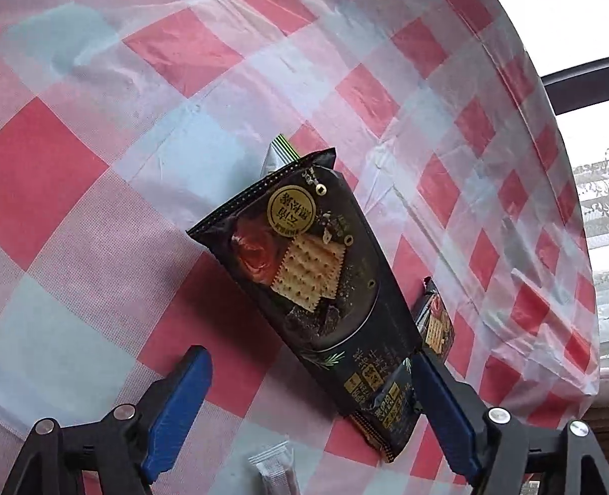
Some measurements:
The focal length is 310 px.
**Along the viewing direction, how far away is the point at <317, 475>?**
approx. 14.0 centimetres

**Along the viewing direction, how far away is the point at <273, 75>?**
approx. 17.9 centimetres

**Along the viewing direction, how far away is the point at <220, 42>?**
approx. 15.7 centimetres

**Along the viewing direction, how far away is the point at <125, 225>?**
approx. 11.0 centimetres

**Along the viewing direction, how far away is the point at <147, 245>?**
approx. 11.5 centimetres

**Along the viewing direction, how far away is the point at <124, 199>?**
approx. 11.2 centimetres

